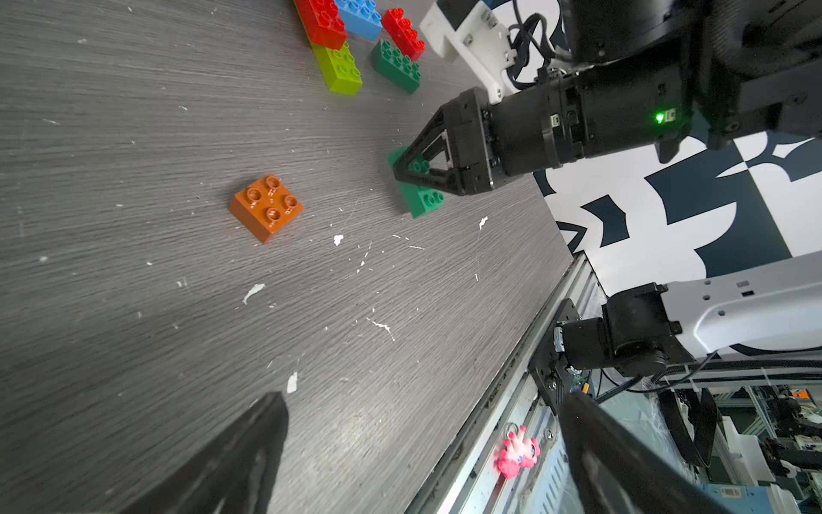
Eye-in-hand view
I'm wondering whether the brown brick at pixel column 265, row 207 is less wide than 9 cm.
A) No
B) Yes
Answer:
B
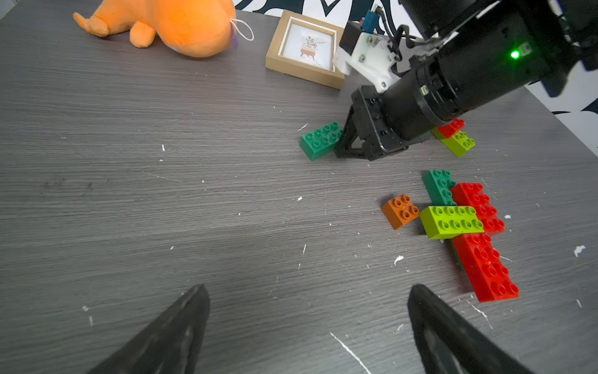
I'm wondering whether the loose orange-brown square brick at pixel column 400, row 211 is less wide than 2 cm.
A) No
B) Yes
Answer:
A
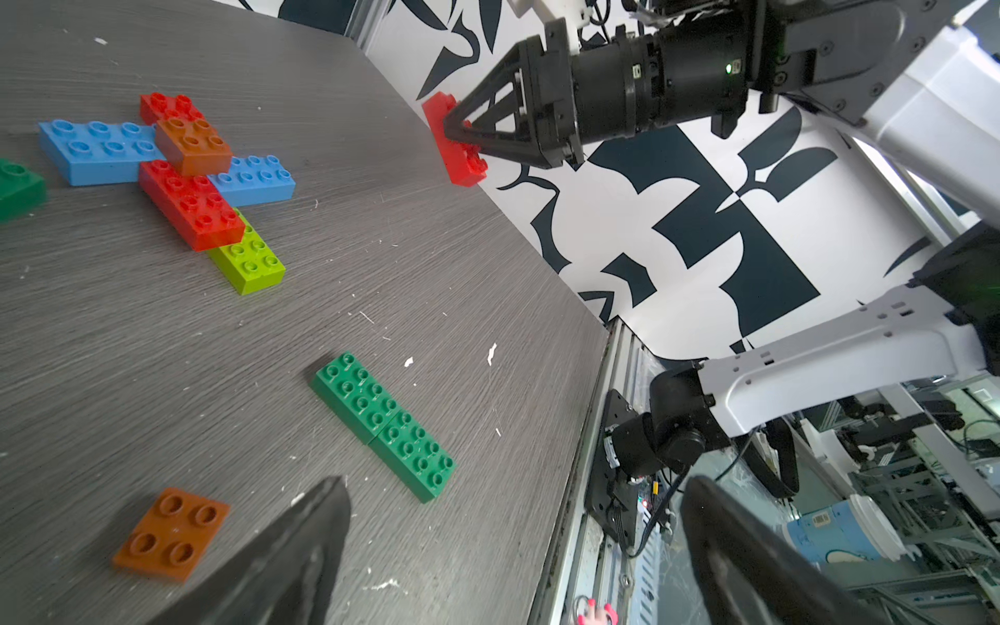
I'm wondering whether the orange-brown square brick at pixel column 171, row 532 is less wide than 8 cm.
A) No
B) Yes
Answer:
B
